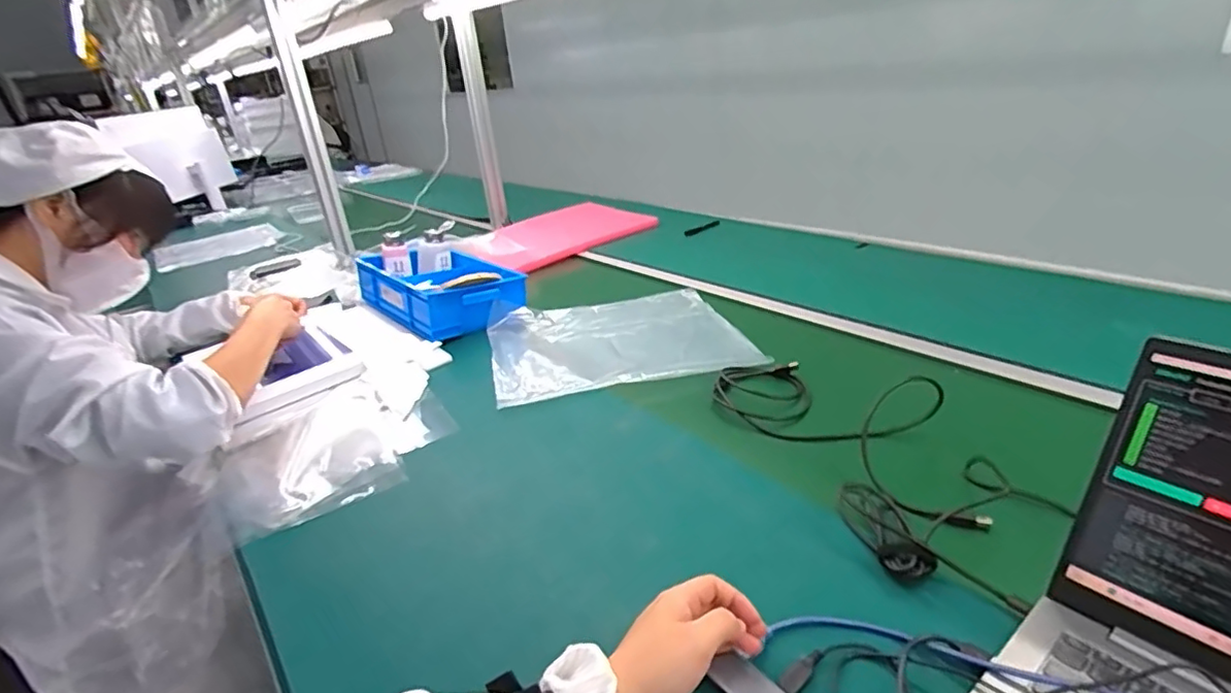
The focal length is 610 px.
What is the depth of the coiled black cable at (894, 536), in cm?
67.5
